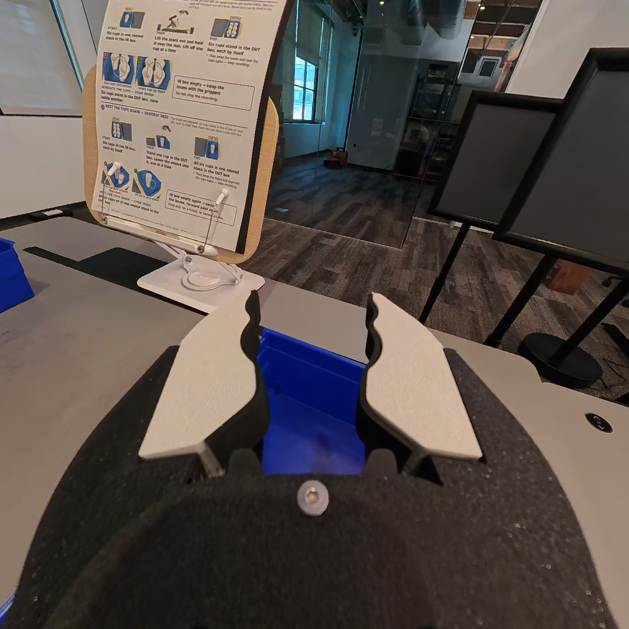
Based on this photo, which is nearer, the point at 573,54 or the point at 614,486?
the point at 614,486

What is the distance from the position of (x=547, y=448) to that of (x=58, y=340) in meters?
0.73

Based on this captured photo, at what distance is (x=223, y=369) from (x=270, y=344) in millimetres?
257

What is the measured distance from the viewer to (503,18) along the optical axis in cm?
351.7

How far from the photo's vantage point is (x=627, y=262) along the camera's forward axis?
0.49m

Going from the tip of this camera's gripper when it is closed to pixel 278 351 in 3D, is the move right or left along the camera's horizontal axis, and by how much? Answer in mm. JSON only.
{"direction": "left", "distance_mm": 45}

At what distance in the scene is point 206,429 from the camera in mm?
64

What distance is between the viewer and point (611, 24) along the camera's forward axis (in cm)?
229.2

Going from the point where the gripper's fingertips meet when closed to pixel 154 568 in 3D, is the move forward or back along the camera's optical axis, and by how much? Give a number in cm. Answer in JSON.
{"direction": "back", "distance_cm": 10.3}

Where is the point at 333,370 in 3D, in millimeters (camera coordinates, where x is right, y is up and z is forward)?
(22, -67, 317)

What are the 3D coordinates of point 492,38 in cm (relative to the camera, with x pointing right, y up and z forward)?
(269.3, 417.5, 399.2)

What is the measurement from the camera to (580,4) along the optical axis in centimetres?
228.8

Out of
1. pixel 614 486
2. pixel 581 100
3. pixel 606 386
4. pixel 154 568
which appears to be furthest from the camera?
pixel 606 386

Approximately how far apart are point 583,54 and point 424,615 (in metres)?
4.19

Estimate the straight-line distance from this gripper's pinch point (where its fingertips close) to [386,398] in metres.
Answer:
0.08

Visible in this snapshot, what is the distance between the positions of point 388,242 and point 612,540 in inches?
109.68

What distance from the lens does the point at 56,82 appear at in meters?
2.31

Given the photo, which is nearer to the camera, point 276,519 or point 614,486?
point 276,519

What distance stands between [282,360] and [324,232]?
2728mm

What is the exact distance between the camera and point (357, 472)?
0.30 meters

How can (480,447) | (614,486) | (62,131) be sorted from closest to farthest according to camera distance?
(480,447) → (614,486) → (62,131)

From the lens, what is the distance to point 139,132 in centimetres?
40.0

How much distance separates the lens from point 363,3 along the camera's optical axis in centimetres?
479.2

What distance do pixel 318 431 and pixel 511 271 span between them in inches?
117.17

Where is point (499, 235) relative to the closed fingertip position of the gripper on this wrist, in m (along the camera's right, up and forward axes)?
(0.410, 0.166, 0.443)

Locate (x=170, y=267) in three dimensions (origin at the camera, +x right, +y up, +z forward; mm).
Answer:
(-329, 108, 601)

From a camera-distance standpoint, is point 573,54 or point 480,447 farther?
point 573,54
